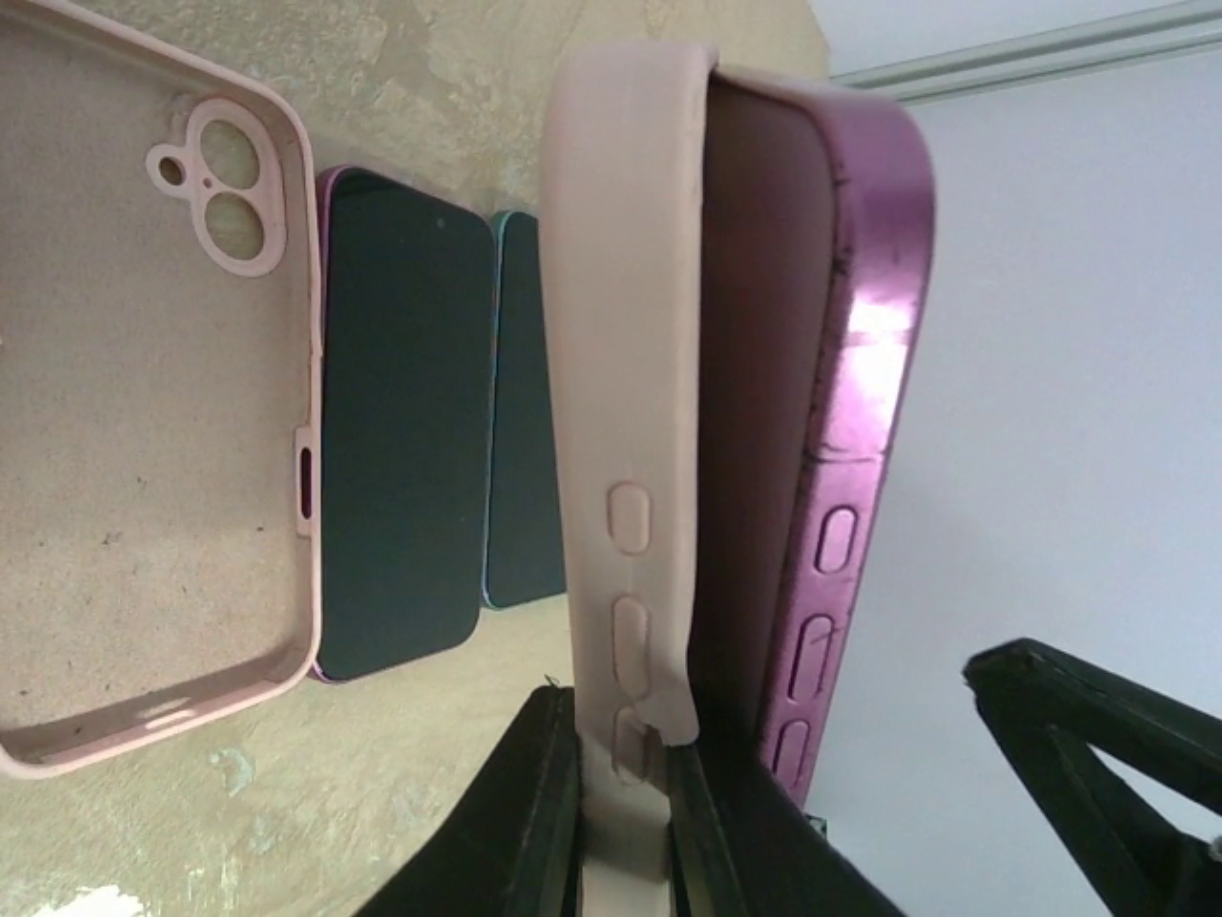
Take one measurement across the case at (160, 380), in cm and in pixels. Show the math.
Physical span ≈ 15.2 cm
Edge pixels: (160, 42), (160, 736)
Span in pixels = 736 - 42 = 694 px
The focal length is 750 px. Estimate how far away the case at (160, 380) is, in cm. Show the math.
Depth = focal length * physical span / span in pixels = 750 * 15.2 / 694 = 16.4 cm
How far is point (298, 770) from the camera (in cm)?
20.8
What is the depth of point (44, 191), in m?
0.15
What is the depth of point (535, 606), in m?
0.30
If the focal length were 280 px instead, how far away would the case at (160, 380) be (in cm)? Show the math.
Depth = focal length * physical span / span in pixels = 280 * 15.2 / 694 = 6.1 cm
